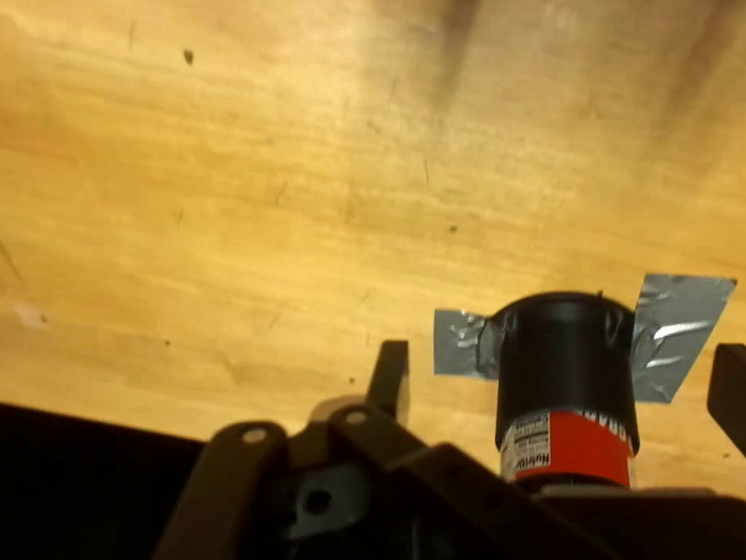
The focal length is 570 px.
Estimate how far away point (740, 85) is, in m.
0.229
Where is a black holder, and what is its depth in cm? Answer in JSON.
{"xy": [565, 365], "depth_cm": 30.7}
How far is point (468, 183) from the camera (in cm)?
27.8
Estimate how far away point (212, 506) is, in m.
0.090
